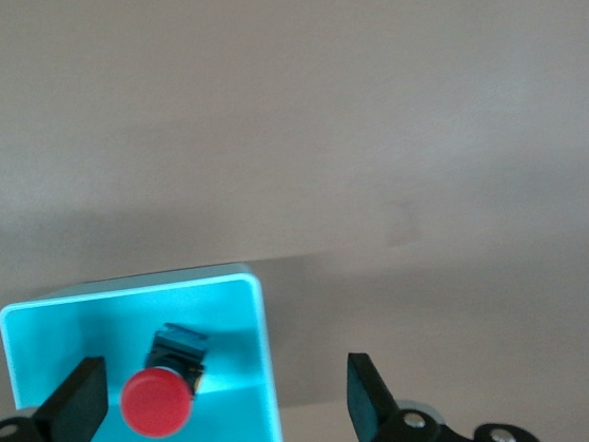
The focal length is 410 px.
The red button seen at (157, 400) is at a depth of 0.212m.
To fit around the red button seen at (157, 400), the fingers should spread 0.036m.
